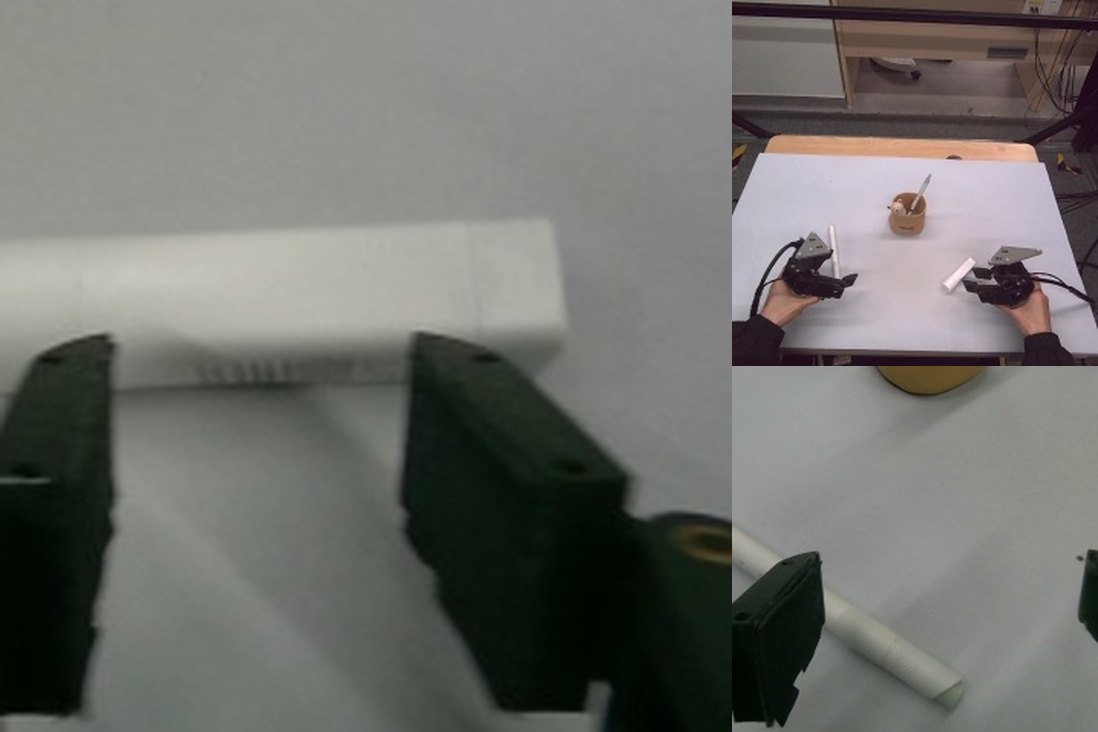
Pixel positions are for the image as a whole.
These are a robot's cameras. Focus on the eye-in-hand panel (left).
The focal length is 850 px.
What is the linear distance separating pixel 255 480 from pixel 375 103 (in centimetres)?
7.8

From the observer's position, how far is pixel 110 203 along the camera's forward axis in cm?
15.1

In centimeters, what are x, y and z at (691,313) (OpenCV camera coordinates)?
(5.0, -0.8, 14.6)

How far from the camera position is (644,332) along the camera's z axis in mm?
144

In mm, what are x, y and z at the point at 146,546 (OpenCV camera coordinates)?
(-33, 27, 123)

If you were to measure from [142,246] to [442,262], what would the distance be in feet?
0.14

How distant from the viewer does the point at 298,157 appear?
0.515 feet

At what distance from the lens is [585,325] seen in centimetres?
14.4

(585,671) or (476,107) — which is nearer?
(585,671)

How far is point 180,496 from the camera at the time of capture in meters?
0.13

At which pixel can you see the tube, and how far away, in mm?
(255, 305), 123 mm

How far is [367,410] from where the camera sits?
13.5 centimetres

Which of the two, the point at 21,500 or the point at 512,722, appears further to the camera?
the point at 512,722

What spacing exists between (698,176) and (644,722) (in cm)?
11.2

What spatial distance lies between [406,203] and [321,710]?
0.09 m

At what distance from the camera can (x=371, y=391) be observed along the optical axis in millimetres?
136

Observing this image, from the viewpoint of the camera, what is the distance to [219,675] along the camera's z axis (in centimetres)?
11.5

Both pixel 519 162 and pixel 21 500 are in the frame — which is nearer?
pixel 21 500
